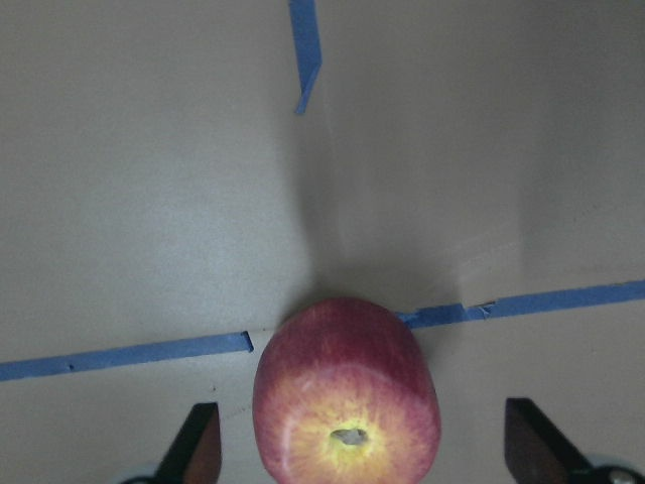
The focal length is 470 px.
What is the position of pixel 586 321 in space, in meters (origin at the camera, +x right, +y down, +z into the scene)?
(0.121, 0.036, 0.215)

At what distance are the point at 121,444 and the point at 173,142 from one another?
6.30 inches

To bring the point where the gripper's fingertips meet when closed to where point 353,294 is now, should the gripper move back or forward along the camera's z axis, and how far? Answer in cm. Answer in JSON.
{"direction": "forward", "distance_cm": 5.2}

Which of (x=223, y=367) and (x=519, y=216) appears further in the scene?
(x=223, y=367)

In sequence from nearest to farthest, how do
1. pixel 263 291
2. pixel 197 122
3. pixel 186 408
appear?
pixel 197 122, pixel 263 291, pixel 186 408

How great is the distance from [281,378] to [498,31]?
0.152 meters

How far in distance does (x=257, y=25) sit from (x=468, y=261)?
5.14 inches

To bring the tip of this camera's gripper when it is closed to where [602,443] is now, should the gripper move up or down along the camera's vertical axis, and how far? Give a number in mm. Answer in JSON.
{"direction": "down", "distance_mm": 44}

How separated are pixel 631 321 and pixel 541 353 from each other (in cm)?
4.3

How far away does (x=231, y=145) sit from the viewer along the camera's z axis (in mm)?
193

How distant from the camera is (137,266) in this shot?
21.1cm

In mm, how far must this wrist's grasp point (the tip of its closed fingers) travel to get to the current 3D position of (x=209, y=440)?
52

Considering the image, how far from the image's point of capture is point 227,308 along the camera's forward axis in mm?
217

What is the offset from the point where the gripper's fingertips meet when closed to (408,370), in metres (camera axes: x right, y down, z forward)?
(0.018, -0.013, 0.006)

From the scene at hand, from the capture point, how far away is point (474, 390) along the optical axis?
0.746 feet

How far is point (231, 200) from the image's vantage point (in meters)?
0.201

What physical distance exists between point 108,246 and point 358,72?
0.432 feet

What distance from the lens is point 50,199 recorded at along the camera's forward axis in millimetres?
203

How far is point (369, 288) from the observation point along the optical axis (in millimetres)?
212

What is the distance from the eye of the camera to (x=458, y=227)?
7.95 inches

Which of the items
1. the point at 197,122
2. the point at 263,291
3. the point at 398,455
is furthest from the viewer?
the point at 263,291

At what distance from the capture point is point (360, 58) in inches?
7.14

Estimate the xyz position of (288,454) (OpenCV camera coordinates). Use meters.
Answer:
(-0.012, 0.072, 0.160)

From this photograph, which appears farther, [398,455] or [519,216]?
[519,216]

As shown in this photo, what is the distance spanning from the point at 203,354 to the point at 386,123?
136 millimetres

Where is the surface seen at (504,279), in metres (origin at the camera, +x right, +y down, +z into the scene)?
(0.081, 0.016, 0.209)
